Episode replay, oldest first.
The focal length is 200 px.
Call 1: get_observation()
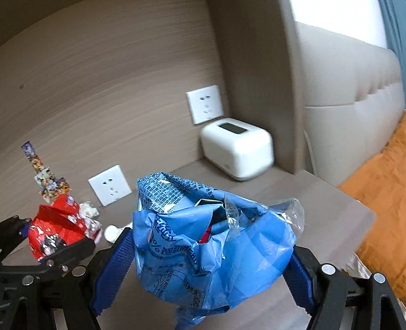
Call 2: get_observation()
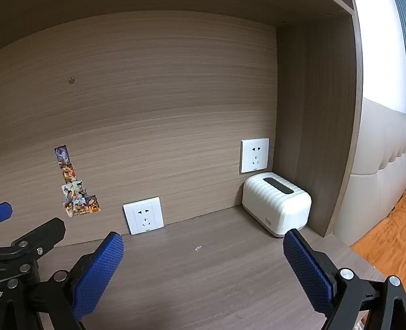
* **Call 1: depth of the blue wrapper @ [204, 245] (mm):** 76
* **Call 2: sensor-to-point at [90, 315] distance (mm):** 226
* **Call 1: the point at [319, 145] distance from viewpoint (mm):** 531
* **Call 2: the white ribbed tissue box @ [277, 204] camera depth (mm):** 396
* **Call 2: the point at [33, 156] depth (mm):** 297
